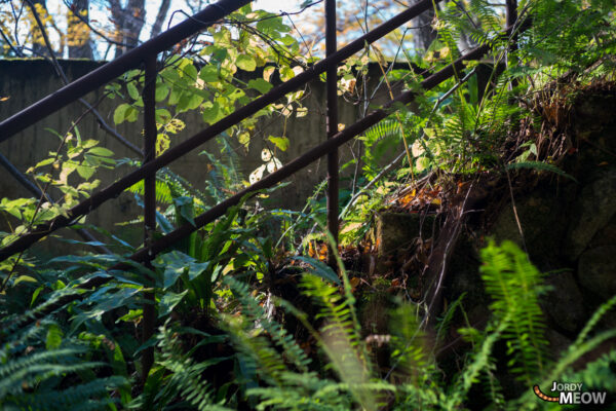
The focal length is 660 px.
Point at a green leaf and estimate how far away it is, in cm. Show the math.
Position in the image: (320, 269)
Edge pixels: (294, 257), (341, 283)
Apparent span = √((341 − 294)² + (283 − 257)²) = 54 px
Real span ≈ 15.2 cm
Distance = focal length × real span / apparent span = 660 × 15.2 / 54 = 185.8 cm
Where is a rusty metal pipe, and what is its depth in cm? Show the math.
Position in the image: (259, 185)
Edge pixels: (0, 333), (509, 29)
Apparent span = √((509 − 0)² + (333 − 29)²) = 593 px
Real span ≈ 177.5 cm
Distance = focal length × real span / apparent span = 660 × 177.5 / 593 = 197.6 cm
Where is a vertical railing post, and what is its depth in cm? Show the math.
Position in the image: (148, 202)
Edge pixels: (145, 378), (154, 54)
Apparent span = √((154 − 145)² + (378 − 54)²) = 324 px
Real span ≈ 93.8 cm
Distance = focal length × real span / apparent span = 660 × 93.8 / 324 = 191.1 cm
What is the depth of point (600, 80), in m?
1.909
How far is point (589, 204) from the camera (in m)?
1.789
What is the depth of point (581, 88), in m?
1.910
